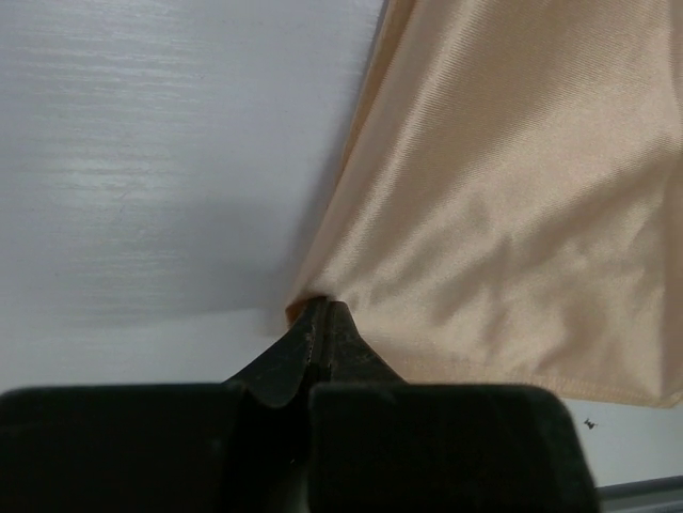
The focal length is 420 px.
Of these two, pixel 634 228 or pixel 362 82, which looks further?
pixel 634 228

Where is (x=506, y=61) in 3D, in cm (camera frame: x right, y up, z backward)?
(4.8, 5.9, -12.2)

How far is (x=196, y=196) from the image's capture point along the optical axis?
0.126 metres

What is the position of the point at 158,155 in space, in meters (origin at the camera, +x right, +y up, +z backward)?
(-0.053, 0.030, -0.118)

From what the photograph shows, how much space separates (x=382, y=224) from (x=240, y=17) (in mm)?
72

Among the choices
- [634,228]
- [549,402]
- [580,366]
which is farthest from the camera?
[580,366]

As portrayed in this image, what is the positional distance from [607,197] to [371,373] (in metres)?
0.129

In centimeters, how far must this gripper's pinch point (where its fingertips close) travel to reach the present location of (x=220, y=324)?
3.9

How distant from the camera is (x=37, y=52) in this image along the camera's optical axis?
101mm

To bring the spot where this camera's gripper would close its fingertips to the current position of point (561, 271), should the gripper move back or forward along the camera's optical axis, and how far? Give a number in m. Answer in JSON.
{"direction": "forward", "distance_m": 0.024}

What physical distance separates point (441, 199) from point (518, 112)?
0.118ft

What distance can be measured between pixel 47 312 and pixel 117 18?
0.093 meters

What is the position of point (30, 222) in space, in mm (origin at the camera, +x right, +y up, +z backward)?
(-91, 12, -120)

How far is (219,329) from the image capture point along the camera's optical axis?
0.151 metres

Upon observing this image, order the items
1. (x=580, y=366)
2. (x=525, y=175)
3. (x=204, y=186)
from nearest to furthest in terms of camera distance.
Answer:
(x=204, y=186) → (x=525, y=175) → (x=580, y=366)

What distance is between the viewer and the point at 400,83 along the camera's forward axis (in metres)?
0.119

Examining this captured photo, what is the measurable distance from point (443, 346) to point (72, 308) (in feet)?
0.465

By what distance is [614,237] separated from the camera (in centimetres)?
17.0

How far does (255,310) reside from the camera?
150mm

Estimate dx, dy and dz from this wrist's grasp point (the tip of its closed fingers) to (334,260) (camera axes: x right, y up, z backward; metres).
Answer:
(0.002, 0.017, 0.006)

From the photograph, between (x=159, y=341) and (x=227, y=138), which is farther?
(x=159, y=341)

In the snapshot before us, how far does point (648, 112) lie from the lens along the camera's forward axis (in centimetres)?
14.1

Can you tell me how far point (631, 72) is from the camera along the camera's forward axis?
13.2 centimetres

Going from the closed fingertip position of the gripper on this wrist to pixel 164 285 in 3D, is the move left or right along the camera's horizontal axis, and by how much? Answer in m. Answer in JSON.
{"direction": "left", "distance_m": 0.054}

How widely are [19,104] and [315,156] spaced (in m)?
0.077

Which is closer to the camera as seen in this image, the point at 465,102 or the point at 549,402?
the point at 549,402

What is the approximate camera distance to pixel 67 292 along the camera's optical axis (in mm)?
133
